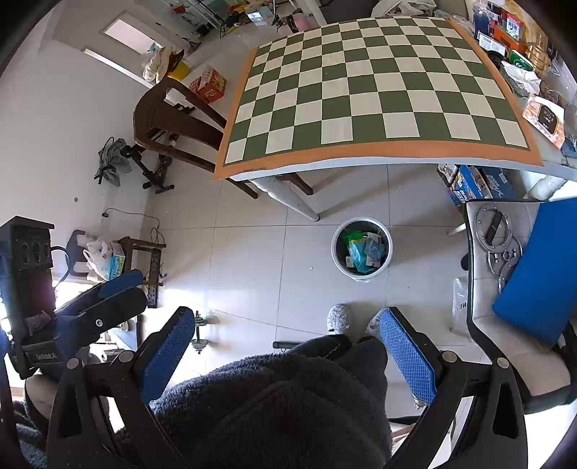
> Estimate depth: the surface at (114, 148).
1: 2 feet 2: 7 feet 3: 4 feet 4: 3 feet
3
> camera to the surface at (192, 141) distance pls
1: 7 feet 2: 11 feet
1
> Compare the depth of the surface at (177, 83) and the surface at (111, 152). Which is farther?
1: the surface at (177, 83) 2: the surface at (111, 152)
2
